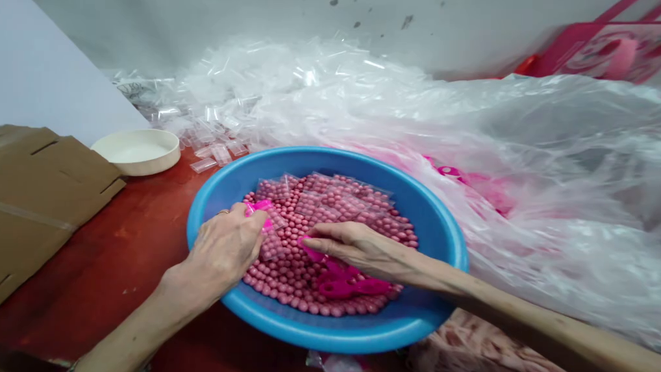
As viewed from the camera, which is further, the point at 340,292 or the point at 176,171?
the point at 176,171

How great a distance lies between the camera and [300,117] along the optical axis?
36.0 cm

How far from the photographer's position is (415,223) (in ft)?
1.113

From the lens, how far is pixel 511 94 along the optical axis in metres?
0.344

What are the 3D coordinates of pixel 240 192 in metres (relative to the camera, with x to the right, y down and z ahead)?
(-0.154, 0.016, 0.327)

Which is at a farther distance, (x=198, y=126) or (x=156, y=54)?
(x=156, y=54)

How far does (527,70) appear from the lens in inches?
25.61

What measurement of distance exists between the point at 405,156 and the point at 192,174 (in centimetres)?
41.5

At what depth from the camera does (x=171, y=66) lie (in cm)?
54.6

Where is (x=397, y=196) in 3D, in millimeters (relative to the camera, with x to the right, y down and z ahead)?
(96, 21, 362)

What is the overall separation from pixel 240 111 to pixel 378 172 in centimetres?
38.6

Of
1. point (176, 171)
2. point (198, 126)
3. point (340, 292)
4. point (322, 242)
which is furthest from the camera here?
point (198, 126)

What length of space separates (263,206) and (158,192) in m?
0.239

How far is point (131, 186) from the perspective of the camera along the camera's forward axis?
0.331 meters

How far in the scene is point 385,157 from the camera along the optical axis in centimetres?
36.6

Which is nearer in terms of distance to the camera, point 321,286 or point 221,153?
point 321,286

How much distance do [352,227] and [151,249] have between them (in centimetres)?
31.8

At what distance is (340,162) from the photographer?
14.47 inches

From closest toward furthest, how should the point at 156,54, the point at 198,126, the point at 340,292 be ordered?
1. the point at 340,292
2. the point at 198,126
3. the point at 156,54

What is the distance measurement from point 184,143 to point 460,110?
0.548 metres

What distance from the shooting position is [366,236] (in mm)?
215

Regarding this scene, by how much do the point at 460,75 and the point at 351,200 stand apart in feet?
2.084

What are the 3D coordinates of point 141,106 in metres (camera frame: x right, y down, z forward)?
(-0.561, -0.322, 0.472)
